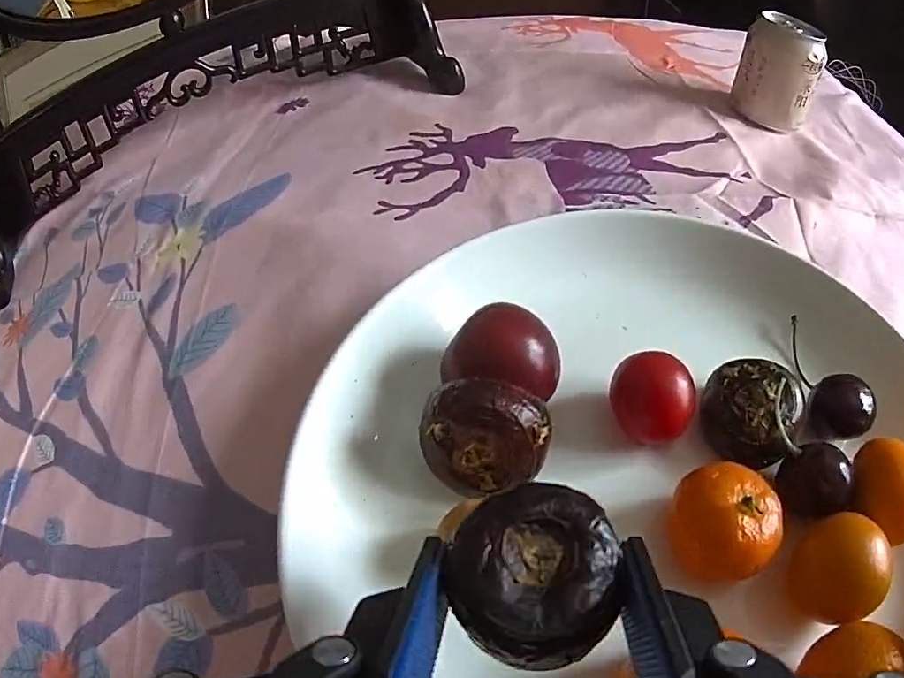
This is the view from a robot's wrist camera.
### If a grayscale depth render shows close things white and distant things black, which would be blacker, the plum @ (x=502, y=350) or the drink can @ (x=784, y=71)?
the drink can

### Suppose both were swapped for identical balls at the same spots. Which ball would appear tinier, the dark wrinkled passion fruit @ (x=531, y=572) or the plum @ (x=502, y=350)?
the plum

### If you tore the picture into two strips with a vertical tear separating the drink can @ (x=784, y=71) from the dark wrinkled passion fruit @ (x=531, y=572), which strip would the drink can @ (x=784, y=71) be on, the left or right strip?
right

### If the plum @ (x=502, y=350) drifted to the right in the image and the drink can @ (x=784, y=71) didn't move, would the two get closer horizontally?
yes

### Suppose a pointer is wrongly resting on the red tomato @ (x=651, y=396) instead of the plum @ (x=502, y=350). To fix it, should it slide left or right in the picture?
left

